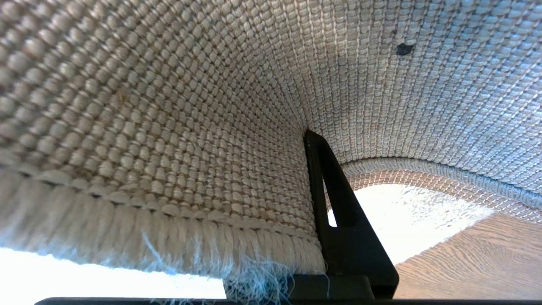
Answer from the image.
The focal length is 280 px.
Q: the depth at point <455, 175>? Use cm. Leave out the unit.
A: 18.4
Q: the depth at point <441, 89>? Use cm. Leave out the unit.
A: 13.2
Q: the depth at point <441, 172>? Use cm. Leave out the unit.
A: 18.5
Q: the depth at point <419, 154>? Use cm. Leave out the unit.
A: 17.7
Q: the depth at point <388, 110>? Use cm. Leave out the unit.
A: 14.9
